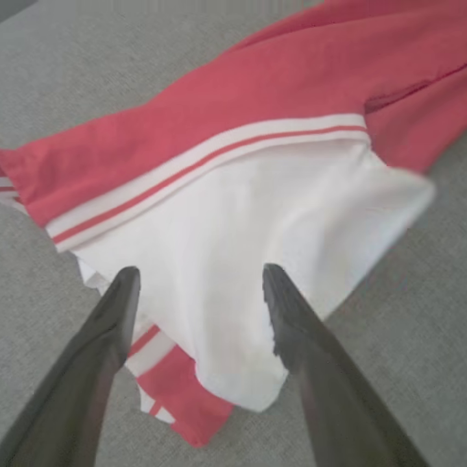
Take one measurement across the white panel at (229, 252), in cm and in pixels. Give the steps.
Physical span ≈ 11.2 cm
Endpoints: (165, 334), (318, 142)
Apparent span = √((318 - 165)² + (334 - 142)²) = 246 px
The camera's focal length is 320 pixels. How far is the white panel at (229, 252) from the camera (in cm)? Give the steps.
Depth = focal length × physical span / apparent span = 320 × 11.2 / 246 = 14.6 cm
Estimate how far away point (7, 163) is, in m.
0.144
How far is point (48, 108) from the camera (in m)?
0.216
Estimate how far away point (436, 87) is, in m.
0.164
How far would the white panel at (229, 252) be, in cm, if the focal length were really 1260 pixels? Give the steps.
Depth = focal length × physical span / apparent span = 1260 × 11.2 / 246 = 57.4 cm
